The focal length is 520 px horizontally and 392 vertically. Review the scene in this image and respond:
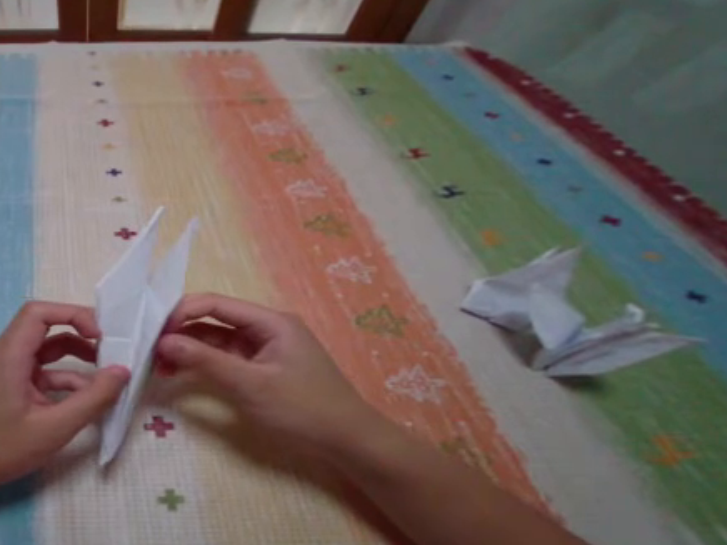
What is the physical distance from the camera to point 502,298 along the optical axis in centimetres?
52.2

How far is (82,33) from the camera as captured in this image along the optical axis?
6.139ft

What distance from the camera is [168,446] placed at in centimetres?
33.3

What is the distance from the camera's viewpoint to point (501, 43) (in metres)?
2.30

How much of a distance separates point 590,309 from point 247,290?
28.7 centimetres

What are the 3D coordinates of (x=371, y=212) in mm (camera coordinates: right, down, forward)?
(4, -79, 592)

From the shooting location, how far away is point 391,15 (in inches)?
90.69

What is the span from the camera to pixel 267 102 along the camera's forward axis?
69.8cm

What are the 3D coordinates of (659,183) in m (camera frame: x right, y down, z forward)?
(0.280, -0.125, 0.795)

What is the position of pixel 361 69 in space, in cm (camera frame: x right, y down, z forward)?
(-0.8, -37.4, 83.1)

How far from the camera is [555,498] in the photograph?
43.4cm

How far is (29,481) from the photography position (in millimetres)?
272

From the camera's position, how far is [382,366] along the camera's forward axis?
1.495ft
